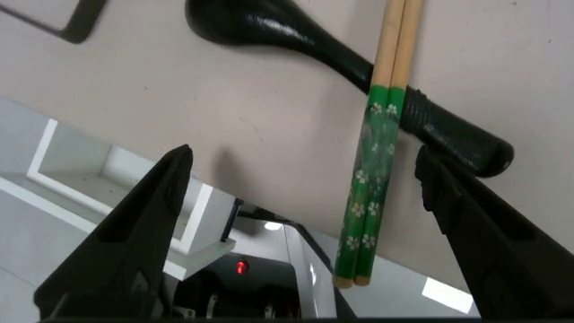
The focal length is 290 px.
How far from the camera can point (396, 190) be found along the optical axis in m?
0.133

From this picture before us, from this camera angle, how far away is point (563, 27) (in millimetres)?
130

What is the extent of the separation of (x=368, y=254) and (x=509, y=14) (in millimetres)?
130

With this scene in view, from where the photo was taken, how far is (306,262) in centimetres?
69.0

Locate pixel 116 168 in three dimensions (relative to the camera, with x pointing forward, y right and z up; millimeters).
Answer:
(620, -359, -11)

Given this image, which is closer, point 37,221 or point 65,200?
point 65,200

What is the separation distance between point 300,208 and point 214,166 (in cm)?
4.8

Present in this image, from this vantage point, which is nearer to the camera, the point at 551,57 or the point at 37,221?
the point at 551,57

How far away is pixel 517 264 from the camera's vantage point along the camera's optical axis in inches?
2.64

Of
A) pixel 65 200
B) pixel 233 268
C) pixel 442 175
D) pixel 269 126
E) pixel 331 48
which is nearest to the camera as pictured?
pixel 442 175

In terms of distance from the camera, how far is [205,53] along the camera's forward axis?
6.09 inches

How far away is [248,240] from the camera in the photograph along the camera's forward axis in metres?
0.704

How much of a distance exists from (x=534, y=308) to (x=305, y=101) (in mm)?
111

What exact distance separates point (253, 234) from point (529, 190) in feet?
2.054

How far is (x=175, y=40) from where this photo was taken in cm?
15.8

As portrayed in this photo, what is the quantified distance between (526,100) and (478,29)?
3.9cm

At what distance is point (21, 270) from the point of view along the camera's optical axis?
1097 mm

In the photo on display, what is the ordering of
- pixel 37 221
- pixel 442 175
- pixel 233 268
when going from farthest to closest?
1. pixel 37 221
2. pixel 233 268
3. pixel 442 175

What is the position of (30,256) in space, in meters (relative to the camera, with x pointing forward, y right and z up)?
(1.089, -0.951, -0.348)

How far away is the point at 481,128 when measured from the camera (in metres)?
0.128

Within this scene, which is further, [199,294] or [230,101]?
[199,294]

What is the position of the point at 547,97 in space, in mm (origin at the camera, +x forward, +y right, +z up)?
(128, 117, 29)

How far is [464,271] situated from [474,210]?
0.069 ft
